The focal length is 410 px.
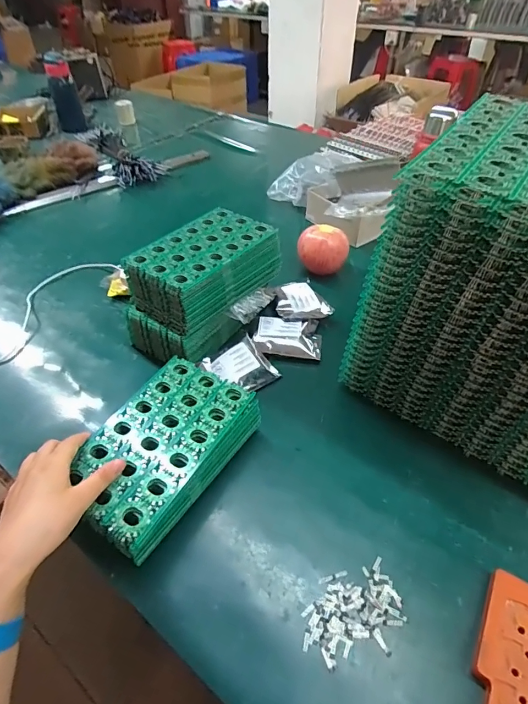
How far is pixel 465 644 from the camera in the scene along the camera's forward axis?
362 millimetres

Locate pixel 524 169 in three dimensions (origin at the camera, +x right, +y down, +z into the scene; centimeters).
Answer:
(20.4, -14.3, 32.1)

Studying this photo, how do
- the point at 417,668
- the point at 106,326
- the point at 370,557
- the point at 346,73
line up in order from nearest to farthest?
1. the point at 417,668
2. the point at 370,557
3. the point at 106,326
4. the point at 346,73

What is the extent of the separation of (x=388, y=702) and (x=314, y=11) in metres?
2.77

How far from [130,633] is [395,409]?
67.3 cm

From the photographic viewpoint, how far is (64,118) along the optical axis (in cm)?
133.1

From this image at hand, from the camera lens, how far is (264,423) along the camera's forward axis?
519 millimetres

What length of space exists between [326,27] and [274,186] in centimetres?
187.6

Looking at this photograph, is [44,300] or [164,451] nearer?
[164,451]

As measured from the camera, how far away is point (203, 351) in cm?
59.2

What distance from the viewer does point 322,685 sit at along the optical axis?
339 millimetres

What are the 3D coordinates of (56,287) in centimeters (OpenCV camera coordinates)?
(-37.1, -11.6, 73.4)

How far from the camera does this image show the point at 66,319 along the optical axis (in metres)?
0.68

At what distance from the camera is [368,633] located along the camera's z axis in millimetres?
366

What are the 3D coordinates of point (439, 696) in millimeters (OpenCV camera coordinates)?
(144, 283, 337)

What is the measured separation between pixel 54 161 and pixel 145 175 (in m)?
0.22

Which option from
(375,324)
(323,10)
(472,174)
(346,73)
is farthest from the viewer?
(346,73)

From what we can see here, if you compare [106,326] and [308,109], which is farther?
[308,109]

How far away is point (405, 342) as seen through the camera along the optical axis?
462mm

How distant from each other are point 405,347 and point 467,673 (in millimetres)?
302

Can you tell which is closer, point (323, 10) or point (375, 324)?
point (375, 324)

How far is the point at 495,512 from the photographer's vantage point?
446mm

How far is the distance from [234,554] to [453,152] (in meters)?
0.42
